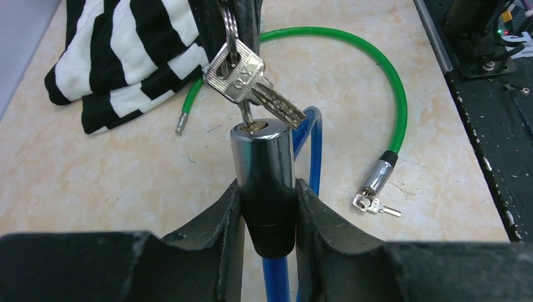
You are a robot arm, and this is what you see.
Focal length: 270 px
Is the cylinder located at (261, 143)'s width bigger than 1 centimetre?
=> Yep.
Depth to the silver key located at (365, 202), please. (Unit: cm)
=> Approx. 31.2 centimetres.
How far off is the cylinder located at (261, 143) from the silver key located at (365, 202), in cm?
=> Approx. 24.7 centimetres.
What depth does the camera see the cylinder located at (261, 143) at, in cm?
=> Approx. 10.0 centimetres.
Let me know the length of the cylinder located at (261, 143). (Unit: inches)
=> Approx. 2.4 inches.
